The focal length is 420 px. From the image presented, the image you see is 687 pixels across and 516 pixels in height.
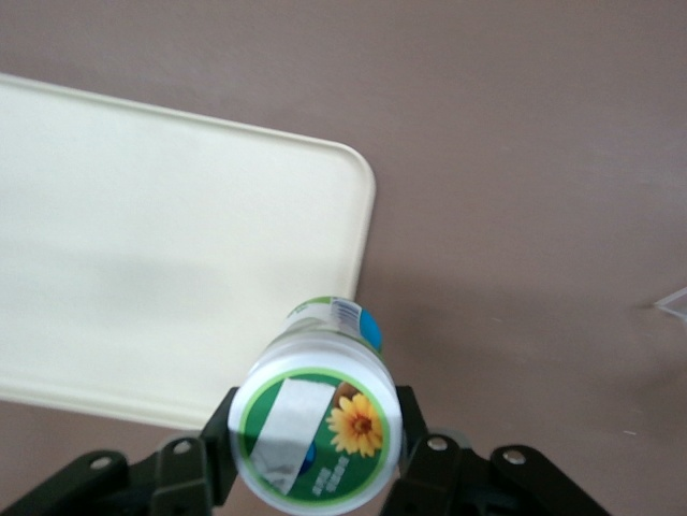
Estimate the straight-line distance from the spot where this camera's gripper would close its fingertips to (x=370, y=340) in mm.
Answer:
38

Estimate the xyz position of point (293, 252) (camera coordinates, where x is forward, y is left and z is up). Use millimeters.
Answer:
(350, 46, 5)

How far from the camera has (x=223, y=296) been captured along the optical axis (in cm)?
35.6

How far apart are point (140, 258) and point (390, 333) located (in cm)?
22.4

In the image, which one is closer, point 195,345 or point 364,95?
point 364,95

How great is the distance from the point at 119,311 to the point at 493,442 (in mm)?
360

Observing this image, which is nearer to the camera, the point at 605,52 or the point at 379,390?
the point at 379,390

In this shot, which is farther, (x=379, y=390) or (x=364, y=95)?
(x=364, y=95)

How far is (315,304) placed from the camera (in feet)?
0.640

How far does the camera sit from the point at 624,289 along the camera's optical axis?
362 millimetres

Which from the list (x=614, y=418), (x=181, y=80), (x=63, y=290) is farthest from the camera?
(x=614, y=418)

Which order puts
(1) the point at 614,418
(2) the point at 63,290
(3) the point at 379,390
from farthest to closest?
(1) the point at 614,418
(2) the point at 63,290
(3) the point at 379,390

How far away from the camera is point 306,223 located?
1.134 feet

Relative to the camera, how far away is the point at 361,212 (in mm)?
344

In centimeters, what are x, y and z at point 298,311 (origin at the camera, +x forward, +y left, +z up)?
(19.5, 2.3, -2.5)

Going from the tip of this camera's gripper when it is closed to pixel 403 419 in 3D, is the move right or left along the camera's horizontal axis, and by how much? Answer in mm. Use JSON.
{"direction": "right", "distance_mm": 26}

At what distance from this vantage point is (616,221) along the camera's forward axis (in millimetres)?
351

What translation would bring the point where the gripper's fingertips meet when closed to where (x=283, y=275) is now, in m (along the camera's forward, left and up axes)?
(0.199, 0.045, 0.039)

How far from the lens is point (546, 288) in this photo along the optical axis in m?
0.361

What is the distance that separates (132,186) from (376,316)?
0.231m

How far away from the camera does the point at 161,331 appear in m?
0.361

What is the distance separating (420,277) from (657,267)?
20.9cm

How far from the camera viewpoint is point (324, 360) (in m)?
0.122

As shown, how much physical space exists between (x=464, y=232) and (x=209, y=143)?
0.223 m

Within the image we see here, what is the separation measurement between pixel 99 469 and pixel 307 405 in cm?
5.4

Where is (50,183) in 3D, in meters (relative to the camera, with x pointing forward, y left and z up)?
(0.336, 0.244, 0.062)

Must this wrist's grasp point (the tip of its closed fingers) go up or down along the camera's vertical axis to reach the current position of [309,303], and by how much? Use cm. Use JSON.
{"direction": "up", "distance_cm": 3.2}
